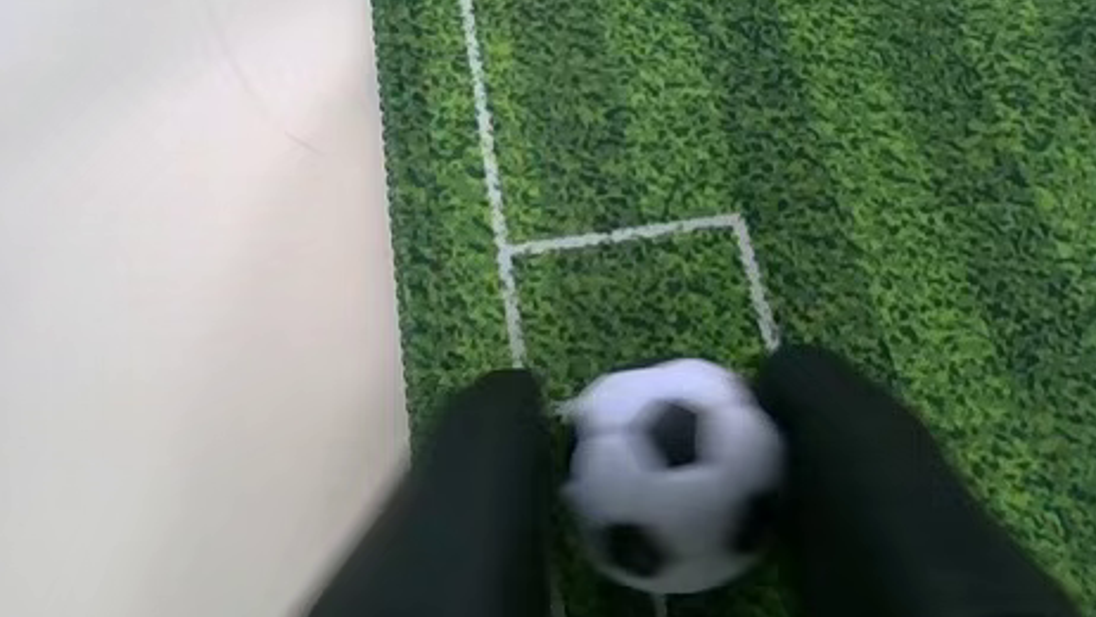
Along the viewing direction, how far away is the soccer ball? In cm, please. A rough figure will do. Answer in JSON.

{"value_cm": 8}

Teleop here, how wide is the soccer ball so I can set the jaws? In cm, please. A rough figure will do. Answer in JSON.

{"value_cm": 2}

